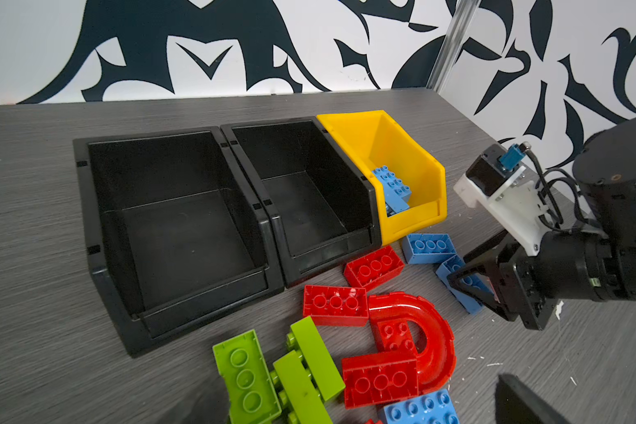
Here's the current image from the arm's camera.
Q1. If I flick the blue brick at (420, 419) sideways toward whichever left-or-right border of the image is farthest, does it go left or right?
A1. Left.

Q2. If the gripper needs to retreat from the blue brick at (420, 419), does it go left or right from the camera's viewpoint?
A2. Left.

